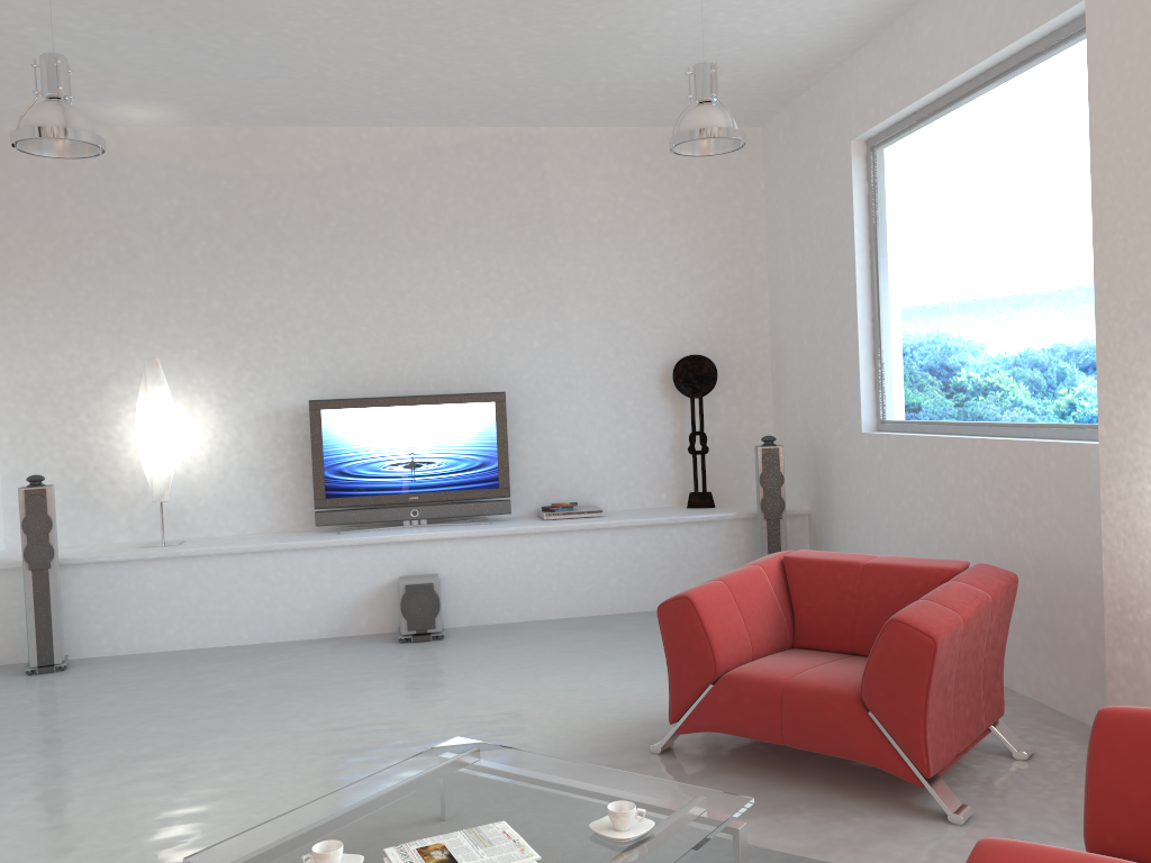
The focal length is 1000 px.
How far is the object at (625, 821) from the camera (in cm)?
271.7
